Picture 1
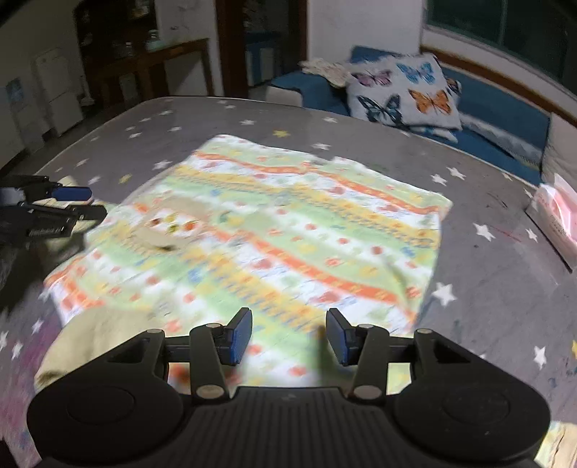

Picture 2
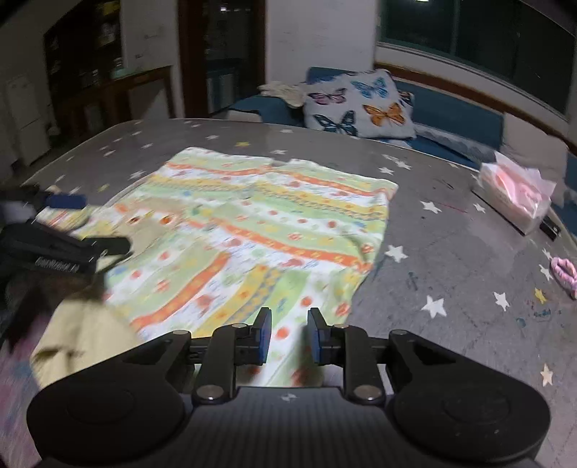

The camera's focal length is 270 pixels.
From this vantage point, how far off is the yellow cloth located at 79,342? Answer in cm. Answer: 14.9 centimetres
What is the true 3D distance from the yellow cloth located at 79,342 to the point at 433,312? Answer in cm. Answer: 28.7 centimetres
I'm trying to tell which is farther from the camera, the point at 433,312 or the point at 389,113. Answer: the point at 389,113
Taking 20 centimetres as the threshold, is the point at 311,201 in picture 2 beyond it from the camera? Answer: yes
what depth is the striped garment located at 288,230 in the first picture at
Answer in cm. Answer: 25.7 centimetres
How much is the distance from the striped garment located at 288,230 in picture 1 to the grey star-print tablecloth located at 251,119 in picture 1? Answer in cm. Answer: 30.0 centimetres
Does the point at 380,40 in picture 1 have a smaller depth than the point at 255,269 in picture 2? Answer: no
